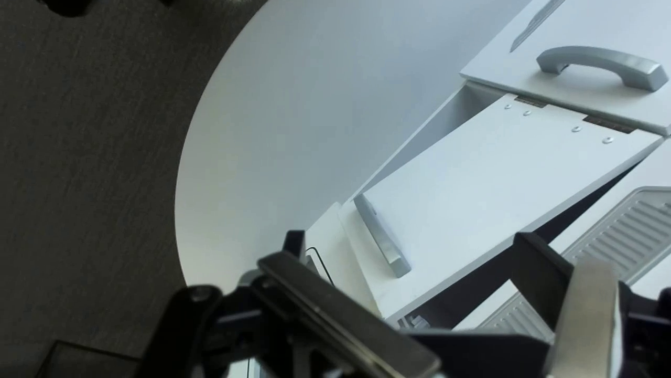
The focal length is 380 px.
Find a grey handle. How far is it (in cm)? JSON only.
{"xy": [385, 238], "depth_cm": 32.2}
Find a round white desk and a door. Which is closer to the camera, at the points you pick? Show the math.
Round white desk: at (252, 158), depth ≈ 55.9 cm
Door: at (471, 195), depth ≈ 34.0 cm
Compare the depths: 34.0 < 55.9
Closer: door
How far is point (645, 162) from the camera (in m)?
0.28
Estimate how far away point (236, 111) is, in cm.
53.0
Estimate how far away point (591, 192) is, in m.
0.29
